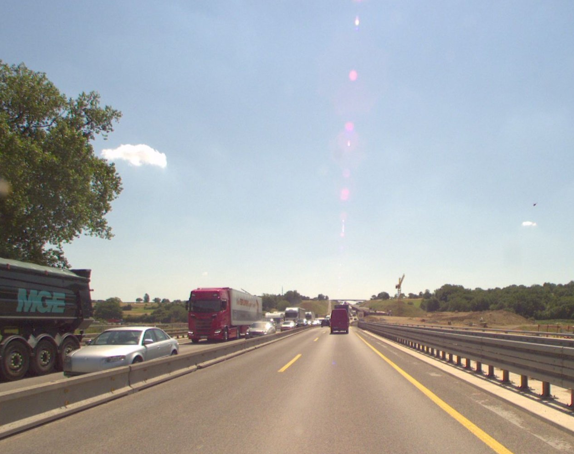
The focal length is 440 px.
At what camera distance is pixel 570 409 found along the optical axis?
245 inches

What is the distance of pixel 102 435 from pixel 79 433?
39 centimetres

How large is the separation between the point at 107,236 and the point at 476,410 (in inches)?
1856

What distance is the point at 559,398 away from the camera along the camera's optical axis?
711cm

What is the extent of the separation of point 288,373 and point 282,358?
16.4 feet

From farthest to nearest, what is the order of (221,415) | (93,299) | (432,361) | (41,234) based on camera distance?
(41,234), (93,299), (432,361), (221,415)

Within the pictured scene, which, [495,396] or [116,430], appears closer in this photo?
[116,430]

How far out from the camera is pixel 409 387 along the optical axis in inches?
365

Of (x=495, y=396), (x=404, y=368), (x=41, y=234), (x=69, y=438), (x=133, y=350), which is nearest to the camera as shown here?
(x=69, y=438)

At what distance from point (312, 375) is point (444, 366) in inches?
169

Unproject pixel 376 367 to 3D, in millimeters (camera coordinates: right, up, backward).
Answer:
(2938, -4421, -13486)

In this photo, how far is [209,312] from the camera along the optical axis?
31431 mm

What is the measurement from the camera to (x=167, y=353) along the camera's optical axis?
538 inches

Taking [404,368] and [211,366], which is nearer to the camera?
[404,368]

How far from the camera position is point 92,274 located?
16.6 metres

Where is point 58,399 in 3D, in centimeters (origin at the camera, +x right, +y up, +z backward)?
(-367, -276, -719)

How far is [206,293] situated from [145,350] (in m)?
19.8

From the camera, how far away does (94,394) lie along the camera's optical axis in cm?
825

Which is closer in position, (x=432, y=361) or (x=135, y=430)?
(x=135, y=430)

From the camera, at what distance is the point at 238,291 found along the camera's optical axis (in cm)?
3630

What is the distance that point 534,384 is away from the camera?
7.68m

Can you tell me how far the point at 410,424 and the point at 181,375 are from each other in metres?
8.18

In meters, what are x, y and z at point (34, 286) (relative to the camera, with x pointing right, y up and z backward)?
(-7.23, -1.80, -13.65)
